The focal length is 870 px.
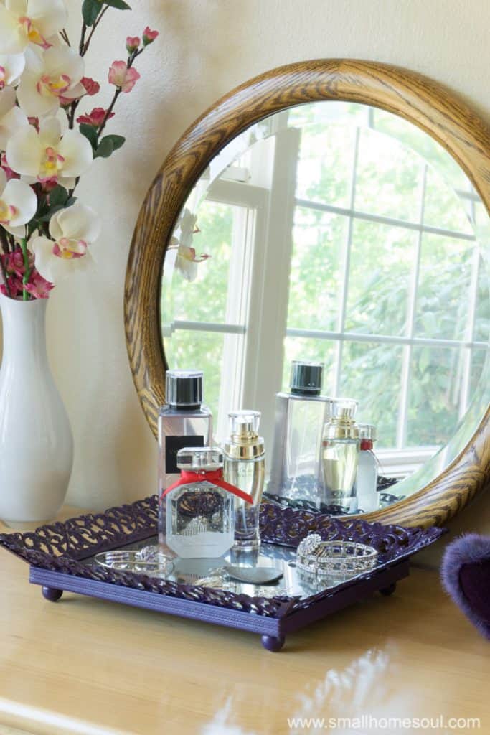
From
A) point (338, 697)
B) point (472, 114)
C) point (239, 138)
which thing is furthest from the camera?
point (239, 138)

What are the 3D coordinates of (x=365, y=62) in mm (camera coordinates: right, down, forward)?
(137, -347, 992)

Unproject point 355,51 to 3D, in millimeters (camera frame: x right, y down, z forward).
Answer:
(131, -374, 1030)

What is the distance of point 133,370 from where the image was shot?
3.94 ft

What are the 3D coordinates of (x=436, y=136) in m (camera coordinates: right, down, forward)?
(0.21, -0.25, 0.94)

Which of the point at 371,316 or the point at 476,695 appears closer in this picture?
the point at 476,695

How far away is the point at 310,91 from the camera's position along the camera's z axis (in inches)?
40.1

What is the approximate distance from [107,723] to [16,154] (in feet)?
2.25

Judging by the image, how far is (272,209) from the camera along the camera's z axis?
3.50 feet

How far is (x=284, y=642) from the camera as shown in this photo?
74cm

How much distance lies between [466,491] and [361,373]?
0.18 metres

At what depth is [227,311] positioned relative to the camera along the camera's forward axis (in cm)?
111

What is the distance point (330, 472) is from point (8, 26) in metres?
0.64

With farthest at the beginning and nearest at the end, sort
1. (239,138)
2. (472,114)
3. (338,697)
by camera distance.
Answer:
(239,138) → (472,114) → (338,697)

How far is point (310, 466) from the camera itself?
103 cm

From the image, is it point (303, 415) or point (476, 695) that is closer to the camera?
point (476, 695)

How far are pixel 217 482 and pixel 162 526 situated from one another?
98 mm

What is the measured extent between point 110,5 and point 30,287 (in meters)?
0.38

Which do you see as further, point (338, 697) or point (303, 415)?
point (303, 415)

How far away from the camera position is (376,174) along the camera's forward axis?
993mm

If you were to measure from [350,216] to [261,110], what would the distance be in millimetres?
176

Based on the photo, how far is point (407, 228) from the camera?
0.98 m

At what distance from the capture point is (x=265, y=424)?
42.0 inches
